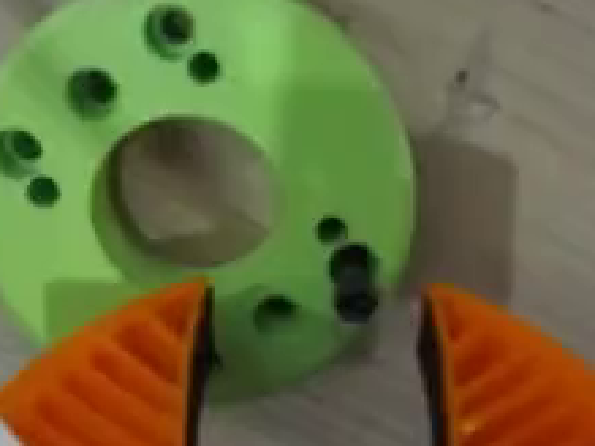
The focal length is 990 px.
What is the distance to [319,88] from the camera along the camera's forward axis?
185 mm

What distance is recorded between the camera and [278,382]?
8.06 inches

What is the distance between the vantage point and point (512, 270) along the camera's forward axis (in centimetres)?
21.8

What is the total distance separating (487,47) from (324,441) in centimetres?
9.8

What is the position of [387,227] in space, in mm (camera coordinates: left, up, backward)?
(-17, -1, -194)

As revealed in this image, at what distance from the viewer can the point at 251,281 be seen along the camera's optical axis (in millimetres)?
199

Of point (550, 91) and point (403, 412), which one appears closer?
point (550, 91)

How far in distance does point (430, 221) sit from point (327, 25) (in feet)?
0.173

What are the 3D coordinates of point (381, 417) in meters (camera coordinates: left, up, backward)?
(-0.020, -0.046, -0.231)

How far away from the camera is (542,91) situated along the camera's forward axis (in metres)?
0.205

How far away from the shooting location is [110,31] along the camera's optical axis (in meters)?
0.182

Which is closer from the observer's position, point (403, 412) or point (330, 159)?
point (330, 159)

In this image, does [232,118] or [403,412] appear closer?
[232,118]

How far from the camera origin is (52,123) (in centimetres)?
18.7

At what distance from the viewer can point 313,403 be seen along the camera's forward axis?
0.753ft

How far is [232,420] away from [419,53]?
94 mm

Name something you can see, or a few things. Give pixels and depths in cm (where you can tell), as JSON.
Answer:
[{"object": "small black screw", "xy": [354, 289], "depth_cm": 19.6}, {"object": "lime green ring", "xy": [186, 172]}]
